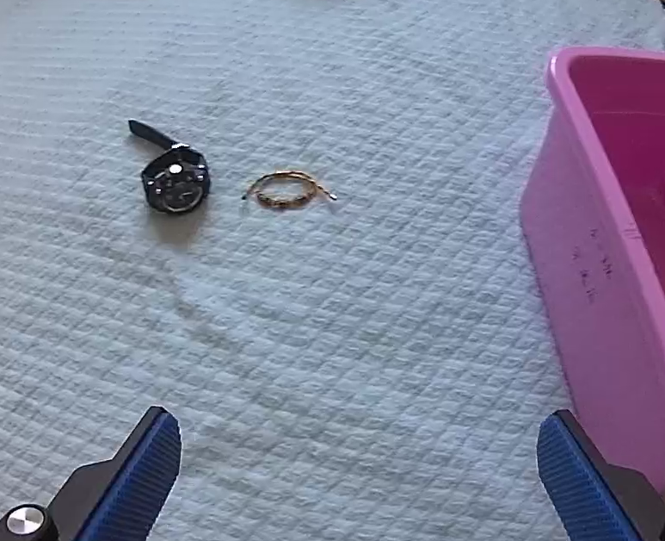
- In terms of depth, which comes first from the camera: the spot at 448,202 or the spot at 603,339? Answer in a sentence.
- Checking the spot at 448,202 against the spot at 603,339, the one with less depth is the spot at 603,339.
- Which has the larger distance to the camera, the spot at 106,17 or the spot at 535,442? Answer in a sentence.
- Between the spot at 106,17 and the spot at 535,442, the greater distance from the camera belongs to the spot at 106,17.
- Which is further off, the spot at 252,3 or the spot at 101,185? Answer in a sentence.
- Of the spot at 252,3 and the spot at 101,185, the camera is farther from the spot at 252,3.
